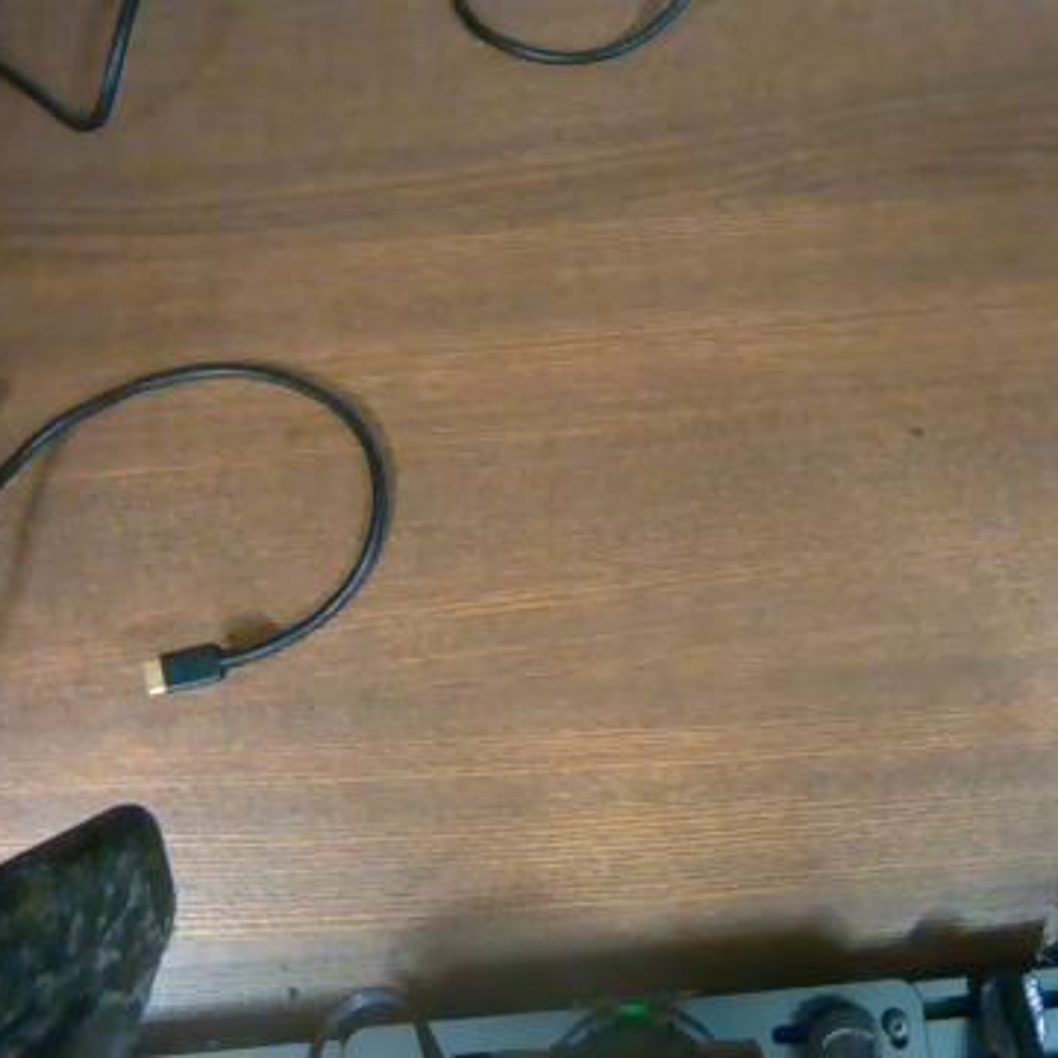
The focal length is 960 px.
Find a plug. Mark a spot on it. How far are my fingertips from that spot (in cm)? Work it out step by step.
Where the fingertips would meet: pixel (636, 868), depth ≈ 9.5 cm
Plug: pixel (189, 665), depth ≈ 36.8 cm
Forward = object depth - fingertip depth = 36.8 - 9.5 = 27.3 cm
Right of the fingertips ≈ -17.6 cm
Down from the fingertips ≈ 1.9 cm
Total distance = √(forward² + right² + down²) = √(27.3² + (-17.6)² + 1.9²) = 32.5 cm
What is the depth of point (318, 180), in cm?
42.1
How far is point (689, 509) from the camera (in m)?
0.390
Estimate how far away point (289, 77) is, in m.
0.432
